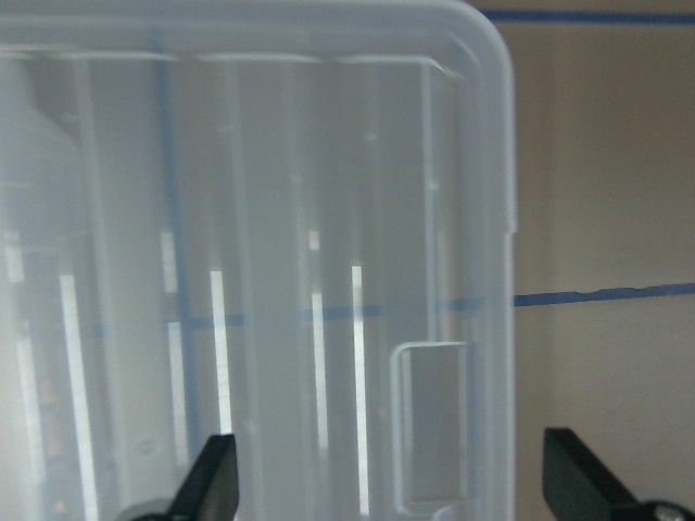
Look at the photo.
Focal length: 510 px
Q: I need to know: is the surface at (x=140, y=118) nearer the camera than the surface at (x=657, y=482) is? Write 1 for yes and 0 for no.
A: 1
Q: Distance between the surface at (x=299, y=283) and the surface at (x=140, y=118) please
Round it.
A: 17 centimetres or so.
Q: Give me the range from the camera to the surface at (x=389, y=149). Round it.
A: The surface at (x=389, y=149) sits about 41 centimetres away.
Q: What's the distance to the surface at (x=651, y=403) from the camera position? Round it.
A: 47 centimetres.
Q: How far is the surface at (x=651, y=403) located from the surface at (x=389, y=149)? Round it.
A: That's roughly 34 centimetres.
Q: Camera distance of the surface at (x=299, y=283)? Round it.
A: That's 41 centimetres.
Q: Are the camera and the surface at (x=405, y=223) separated by more than 20 centimetres? Write 1 for yes and 0 for no.
A: 1
